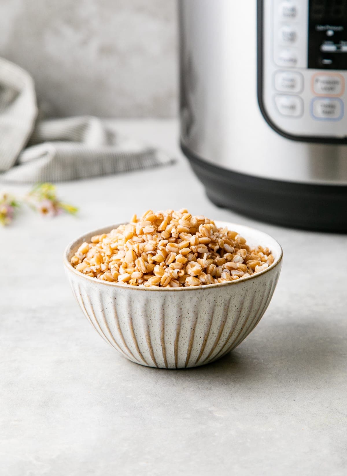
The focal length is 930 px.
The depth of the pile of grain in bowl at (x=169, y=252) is 51 centimeters.
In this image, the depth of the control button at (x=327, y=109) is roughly 67 centimeters.
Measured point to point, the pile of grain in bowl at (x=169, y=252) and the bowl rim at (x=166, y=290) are 3 centimeters apart.
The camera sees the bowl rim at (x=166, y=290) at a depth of 48 centimeters.
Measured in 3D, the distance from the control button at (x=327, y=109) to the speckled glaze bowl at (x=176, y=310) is 25 centimeters.
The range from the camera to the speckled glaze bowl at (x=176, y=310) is 49 centimeters.
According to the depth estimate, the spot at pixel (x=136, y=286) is 48 centimeters from the camera.
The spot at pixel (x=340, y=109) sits 67 centimeters from the camera.
